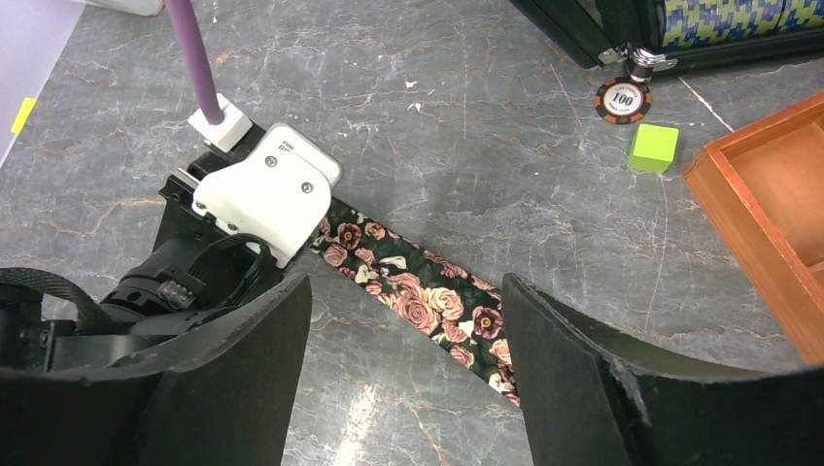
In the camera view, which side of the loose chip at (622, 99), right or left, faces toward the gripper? left
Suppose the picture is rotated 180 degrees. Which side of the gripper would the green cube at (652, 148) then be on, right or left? left
